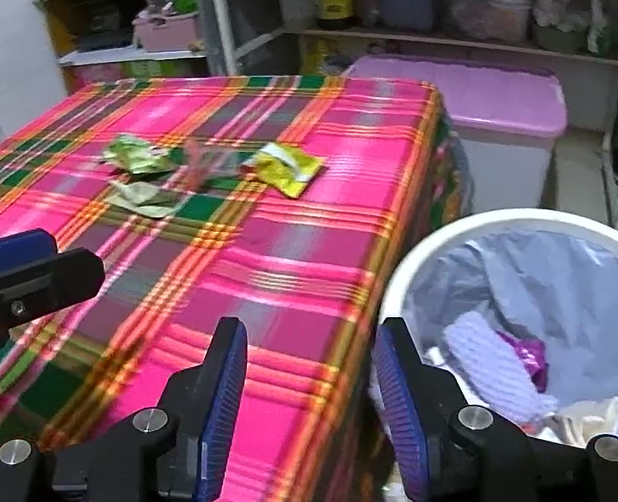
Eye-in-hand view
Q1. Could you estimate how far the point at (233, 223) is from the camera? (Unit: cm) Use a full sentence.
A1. The distance from the camera to the point at (233, 223) is 35.0 centimeters.

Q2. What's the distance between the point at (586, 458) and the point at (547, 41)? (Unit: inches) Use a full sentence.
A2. The vector from the point at (586, 458) to the point at (547, 41) has a length of 46.6 inches.

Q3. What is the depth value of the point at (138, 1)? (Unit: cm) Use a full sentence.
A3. The camera sees the point at (138, 1) at a depth of 123.6 centimeters.

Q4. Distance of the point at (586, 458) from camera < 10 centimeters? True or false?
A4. true

